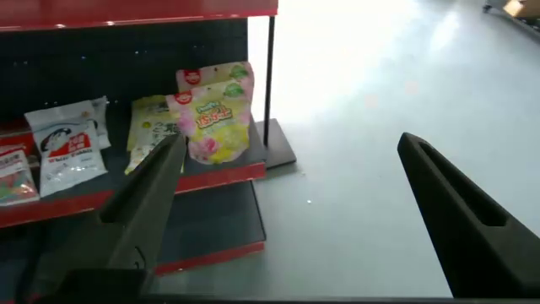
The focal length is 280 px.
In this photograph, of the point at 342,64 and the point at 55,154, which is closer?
the point at 55,154

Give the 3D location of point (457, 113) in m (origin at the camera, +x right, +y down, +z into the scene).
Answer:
(1.110, -0.241, 1.639)

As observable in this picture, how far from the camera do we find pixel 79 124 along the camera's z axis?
0.684 m

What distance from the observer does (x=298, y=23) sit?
203.4cm

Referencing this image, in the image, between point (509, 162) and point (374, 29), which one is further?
point (374, 29)

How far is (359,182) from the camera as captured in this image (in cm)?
129.8

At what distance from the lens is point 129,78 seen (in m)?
0.774

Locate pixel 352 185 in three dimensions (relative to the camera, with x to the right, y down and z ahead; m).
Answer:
(0.379, 0.146, 1.286)

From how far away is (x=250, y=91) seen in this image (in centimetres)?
60.9

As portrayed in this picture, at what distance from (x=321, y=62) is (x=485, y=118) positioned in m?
1.032

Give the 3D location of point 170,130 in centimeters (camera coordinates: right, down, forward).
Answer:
(-26.4, -6.2, 72.8)

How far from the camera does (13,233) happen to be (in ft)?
3.092

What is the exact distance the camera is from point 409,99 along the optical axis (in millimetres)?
1671

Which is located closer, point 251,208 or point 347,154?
point 251,208

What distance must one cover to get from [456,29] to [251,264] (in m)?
2.387

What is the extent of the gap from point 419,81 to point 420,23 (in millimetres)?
742

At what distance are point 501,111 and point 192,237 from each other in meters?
1.920

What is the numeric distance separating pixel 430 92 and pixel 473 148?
432 mm

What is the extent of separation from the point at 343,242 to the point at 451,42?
185.9 cm

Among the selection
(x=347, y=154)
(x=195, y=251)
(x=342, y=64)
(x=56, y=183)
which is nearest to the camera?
(x=56, y=183)

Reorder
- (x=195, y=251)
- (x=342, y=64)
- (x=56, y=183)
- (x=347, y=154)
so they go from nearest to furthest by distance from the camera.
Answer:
(x=56, y=183), (x=195, y=251), (x=347, y=154), (x=342, y=64)

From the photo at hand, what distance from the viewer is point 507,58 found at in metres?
2.020

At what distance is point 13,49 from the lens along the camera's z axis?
643 mm
